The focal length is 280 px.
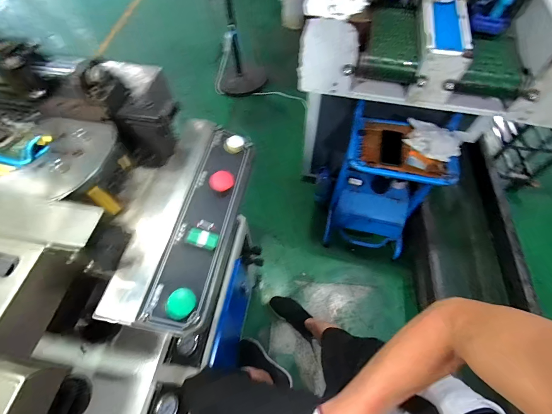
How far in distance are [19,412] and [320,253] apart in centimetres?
125.8

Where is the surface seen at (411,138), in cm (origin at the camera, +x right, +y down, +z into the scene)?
(51.9, -26.5, 106.3)

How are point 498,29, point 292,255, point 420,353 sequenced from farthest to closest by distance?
1. point 292,255
2. point 498,29
3. point 420,353

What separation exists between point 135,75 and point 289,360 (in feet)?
4.00

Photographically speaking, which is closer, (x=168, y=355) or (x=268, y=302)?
(x=168, y=355)

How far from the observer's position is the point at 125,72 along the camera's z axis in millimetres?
542

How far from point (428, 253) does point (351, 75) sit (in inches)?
36.44

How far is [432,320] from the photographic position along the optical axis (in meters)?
0.37

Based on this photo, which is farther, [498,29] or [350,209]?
[350,209]

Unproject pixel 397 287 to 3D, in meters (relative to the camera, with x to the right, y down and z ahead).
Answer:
(0.626, 0.415, 1.423)

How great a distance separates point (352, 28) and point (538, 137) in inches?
61.70

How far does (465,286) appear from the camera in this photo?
120.9 centimetres

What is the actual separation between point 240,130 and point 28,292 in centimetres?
256.3

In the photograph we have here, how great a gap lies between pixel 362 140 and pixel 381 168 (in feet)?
0.44

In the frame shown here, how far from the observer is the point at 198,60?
97.62 inches

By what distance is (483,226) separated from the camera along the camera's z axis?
1.53 metres

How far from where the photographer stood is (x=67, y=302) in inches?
19.94

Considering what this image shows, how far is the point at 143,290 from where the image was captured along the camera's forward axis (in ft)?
1.45

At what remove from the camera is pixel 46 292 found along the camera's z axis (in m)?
0.40

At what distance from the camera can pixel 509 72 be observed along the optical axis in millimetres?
704

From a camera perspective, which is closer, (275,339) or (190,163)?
(190,163)

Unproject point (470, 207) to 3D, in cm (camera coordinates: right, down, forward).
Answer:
(106.2, 0.5, 151.2)

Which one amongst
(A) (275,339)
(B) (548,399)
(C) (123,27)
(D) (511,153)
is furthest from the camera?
(C) (123,27)
